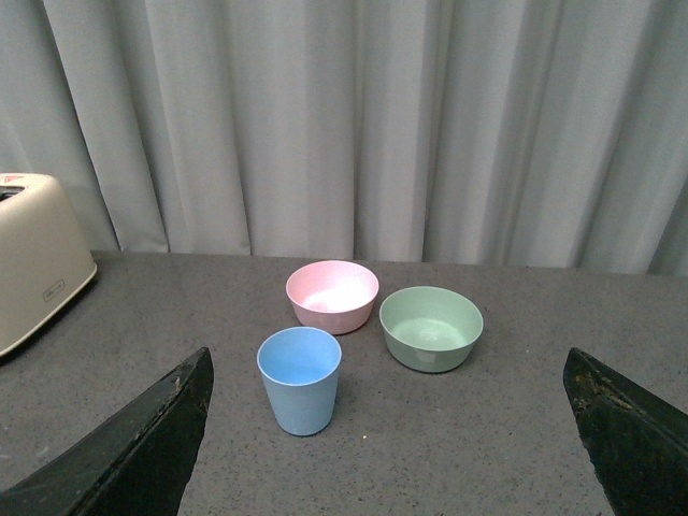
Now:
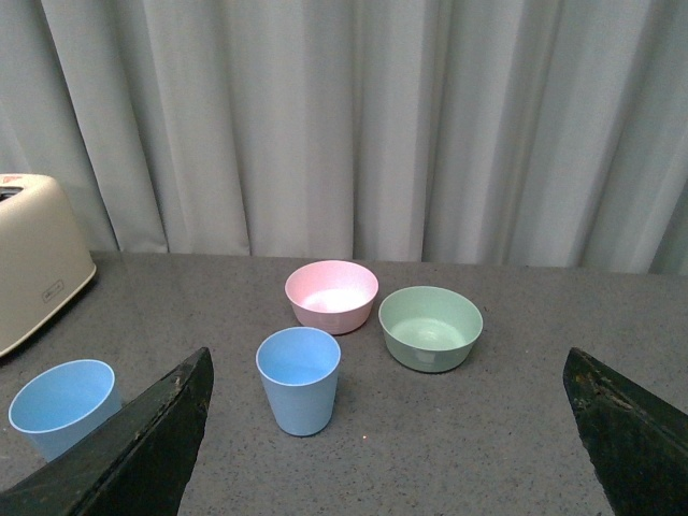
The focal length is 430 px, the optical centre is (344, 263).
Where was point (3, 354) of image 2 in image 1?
[4, 353]
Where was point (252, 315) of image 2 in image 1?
[252, 315]
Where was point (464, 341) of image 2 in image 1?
[465, 341]
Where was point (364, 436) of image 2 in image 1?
[365, 436]
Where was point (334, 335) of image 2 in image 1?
[335, 335]
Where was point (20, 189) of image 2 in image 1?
[22, 189]
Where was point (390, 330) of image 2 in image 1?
[391, 330]
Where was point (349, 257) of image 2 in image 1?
[350, 257]
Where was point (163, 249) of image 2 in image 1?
[164, 249]
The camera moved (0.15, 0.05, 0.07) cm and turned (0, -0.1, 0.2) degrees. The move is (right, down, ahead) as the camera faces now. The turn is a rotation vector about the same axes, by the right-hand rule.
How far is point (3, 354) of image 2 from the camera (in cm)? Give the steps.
Match in image 1: (4, 353)
Lens distortion: small
With the camera's turn undone = (4, 353) rotated by (0, 0.1, -0.2) degrees = (6, 354)
Disparity in x = 6 − 3 = 3 px, too small to triangulate
Estimated depth ≈ 48.1 cm
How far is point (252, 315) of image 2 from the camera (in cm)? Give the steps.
Match in image 1: (252, 315)
Lens distortion: small
With the camera's turn undone = (252, 315) rotated by (0, 0.1, -0.2) degrees = (253, 315)
Disparity in x = 253 − 252 = 1 px, too small to triangulate
Estimated depth ≈ 55.9 cm
